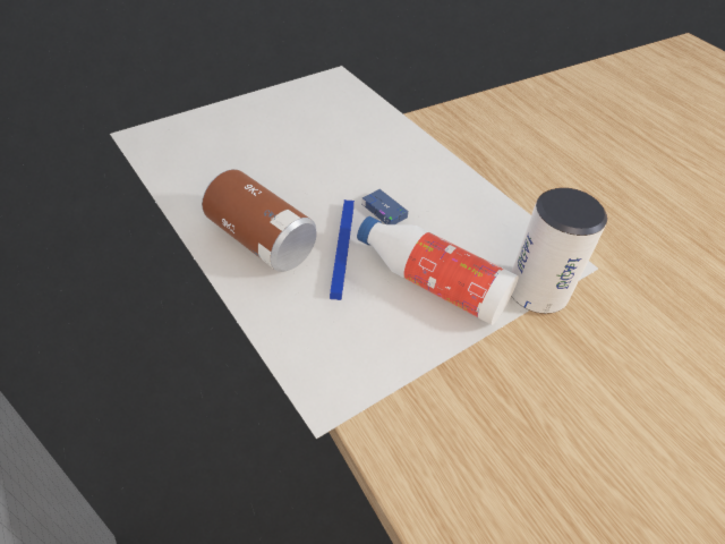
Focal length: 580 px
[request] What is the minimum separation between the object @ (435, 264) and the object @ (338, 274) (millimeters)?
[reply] 13 mm
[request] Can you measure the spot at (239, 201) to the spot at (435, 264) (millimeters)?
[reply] 216 mm
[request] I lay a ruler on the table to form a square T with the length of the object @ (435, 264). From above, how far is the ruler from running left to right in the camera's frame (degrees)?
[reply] 58 degrees
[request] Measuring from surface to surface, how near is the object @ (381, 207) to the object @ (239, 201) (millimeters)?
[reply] 94 mm
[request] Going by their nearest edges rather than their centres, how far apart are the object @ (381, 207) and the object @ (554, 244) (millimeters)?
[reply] 143 mm
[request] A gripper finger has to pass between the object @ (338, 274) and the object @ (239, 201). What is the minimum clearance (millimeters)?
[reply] 25 mm
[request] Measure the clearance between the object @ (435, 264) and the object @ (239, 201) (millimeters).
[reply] 44 mm
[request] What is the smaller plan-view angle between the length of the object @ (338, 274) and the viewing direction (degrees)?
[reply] 1 degree
